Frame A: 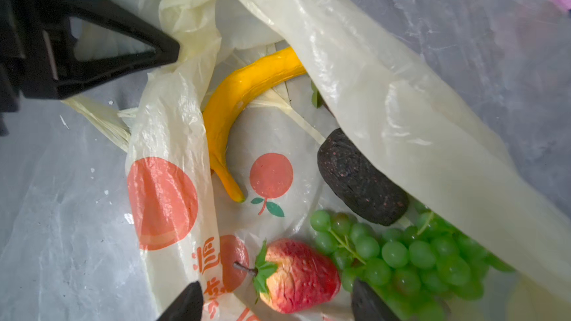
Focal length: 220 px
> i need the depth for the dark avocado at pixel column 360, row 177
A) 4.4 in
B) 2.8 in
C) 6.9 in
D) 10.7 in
C)
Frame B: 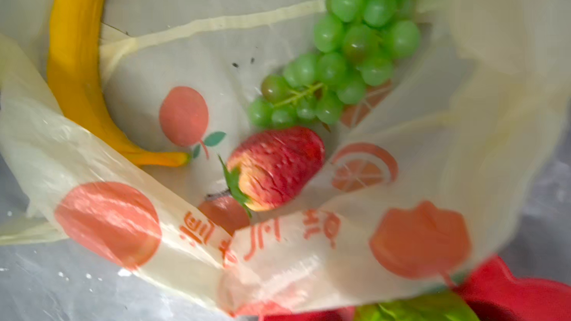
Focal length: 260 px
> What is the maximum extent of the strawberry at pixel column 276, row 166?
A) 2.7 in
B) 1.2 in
A)
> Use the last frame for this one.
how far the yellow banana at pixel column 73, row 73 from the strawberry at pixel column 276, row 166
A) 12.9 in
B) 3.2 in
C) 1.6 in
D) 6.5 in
D)
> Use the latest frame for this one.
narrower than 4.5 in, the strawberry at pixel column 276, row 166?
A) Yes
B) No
A)
